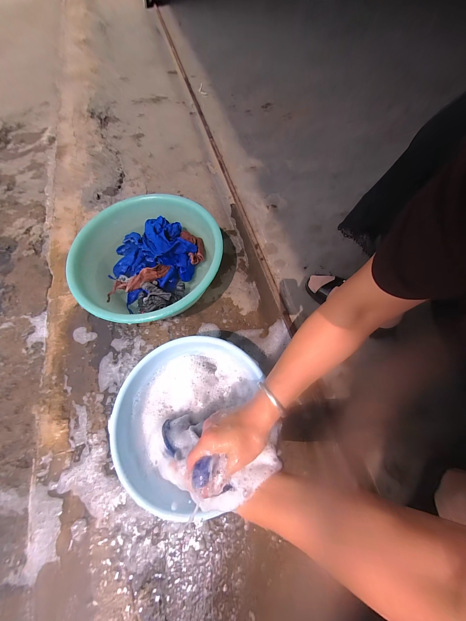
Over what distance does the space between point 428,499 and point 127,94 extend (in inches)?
68.39

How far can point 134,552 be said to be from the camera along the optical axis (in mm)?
383

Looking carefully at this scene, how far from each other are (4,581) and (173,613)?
0.305 meters

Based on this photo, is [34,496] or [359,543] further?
[34,496]

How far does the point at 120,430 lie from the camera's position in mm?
381

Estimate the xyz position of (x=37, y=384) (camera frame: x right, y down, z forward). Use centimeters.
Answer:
(-45.9, 17.3, 50.0)

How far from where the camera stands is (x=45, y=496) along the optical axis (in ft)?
1.356

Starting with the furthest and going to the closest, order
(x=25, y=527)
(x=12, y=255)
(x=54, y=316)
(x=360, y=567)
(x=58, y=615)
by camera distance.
(x=12, y=255) → (x=54, y=316) → (x=25, y=527) → (x=58, y=615) → (x=360, y=567)

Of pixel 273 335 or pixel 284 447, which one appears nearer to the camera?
pixel 284 447

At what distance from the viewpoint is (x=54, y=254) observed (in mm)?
639

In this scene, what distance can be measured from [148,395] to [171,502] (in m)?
0.185

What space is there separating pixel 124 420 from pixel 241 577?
1.101 feet

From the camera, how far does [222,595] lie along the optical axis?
1.178ft

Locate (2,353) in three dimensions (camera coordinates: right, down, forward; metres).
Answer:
(-0.584, 0.109, 0.540)

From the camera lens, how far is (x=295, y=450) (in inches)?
17.37

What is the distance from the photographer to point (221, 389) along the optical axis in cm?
46.1

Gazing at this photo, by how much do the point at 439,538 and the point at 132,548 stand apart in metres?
0.474

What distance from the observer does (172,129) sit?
879 millimetres

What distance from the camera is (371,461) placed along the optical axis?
45.2 centimetres

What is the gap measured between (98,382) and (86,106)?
1.239 meters

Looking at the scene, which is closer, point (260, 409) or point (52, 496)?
point (260, 409)

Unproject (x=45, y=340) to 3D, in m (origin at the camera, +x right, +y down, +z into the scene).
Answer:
(-0.479, 0.077, 0.544)

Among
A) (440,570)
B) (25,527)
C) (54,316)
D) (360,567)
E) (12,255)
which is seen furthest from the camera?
(12,255)
